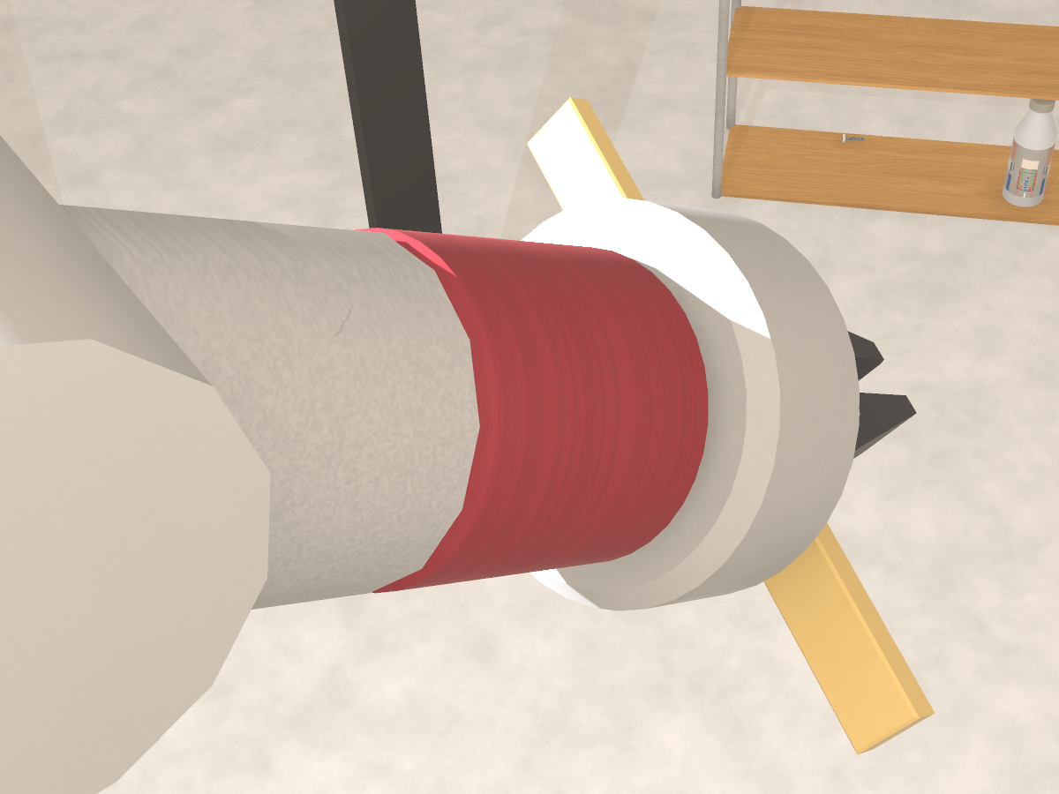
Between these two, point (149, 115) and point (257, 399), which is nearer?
point (257, 399)

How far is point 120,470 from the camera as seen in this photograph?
14.2 cm

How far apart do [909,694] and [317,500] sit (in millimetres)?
114

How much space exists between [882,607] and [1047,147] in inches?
27.77

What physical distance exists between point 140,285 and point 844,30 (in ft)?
6.393

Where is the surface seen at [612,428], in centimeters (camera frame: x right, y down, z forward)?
(1.1, 0.4, 21.7)

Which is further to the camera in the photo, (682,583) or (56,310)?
(682,583)

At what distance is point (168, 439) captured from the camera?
14.3 centimetres

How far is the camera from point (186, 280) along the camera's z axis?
172 millimetres

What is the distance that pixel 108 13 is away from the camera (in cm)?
250.1

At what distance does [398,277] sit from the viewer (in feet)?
0.646

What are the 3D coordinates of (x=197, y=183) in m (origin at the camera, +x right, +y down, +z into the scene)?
(-0.458, -0.295, 2.170)

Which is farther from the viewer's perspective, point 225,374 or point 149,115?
point 149,115

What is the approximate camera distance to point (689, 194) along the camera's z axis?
82.52 inches

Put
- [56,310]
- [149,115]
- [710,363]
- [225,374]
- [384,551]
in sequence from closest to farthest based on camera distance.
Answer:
[56,310]
[225,374]
[384,551]
[710,363]
[149,115]

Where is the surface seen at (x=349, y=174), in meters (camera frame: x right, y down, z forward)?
(-0.247, -0.307, 2.166)

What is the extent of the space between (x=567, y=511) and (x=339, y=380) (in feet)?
0.155

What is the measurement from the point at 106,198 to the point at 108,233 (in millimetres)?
2070

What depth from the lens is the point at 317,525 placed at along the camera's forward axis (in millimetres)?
183

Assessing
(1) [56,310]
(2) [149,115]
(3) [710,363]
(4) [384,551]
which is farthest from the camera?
(2) [149,115]

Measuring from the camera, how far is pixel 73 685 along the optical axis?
0.154 metres

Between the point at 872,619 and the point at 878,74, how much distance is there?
5.822 feet

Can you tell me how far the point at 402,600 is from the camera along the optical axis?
1637mm
